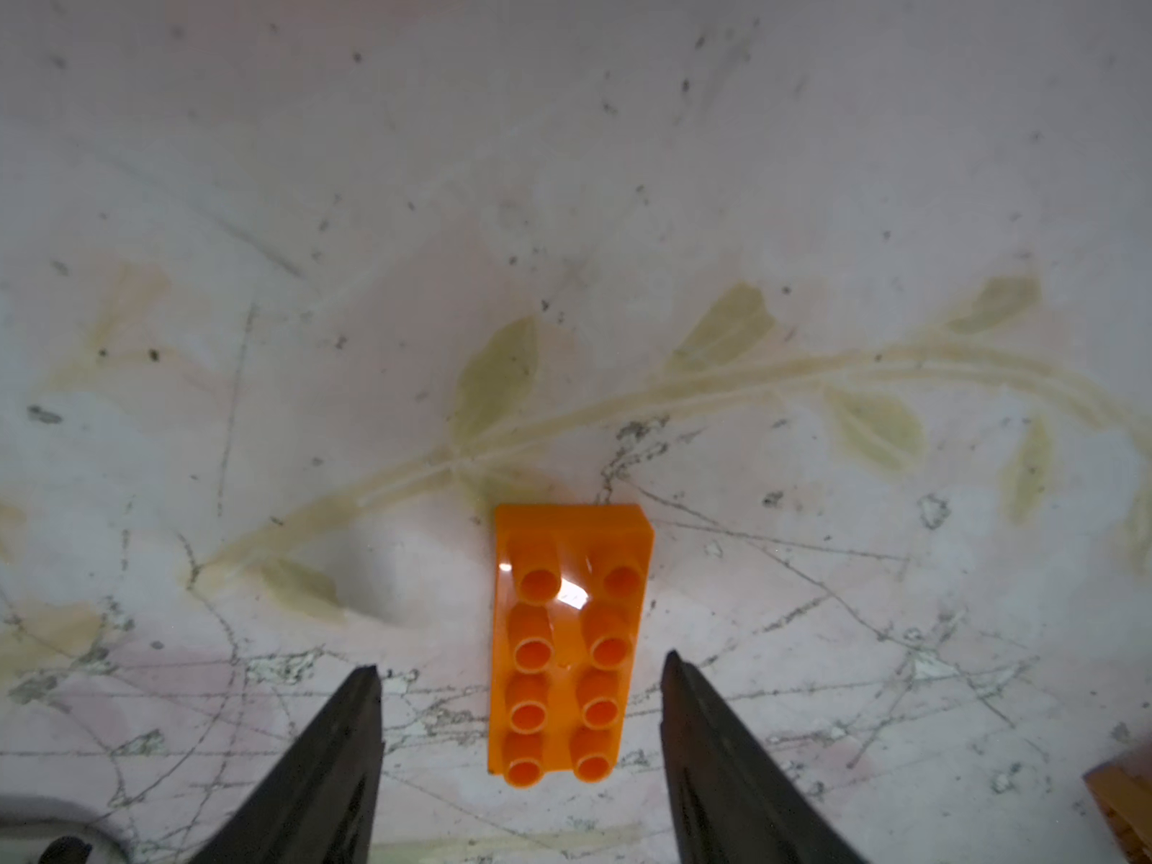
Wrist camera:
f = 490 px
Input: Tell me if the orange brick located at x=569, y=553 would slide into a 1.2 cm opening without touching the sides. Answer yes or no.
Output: No.
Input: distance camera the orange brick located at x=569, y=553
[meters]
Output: 0.095 m.
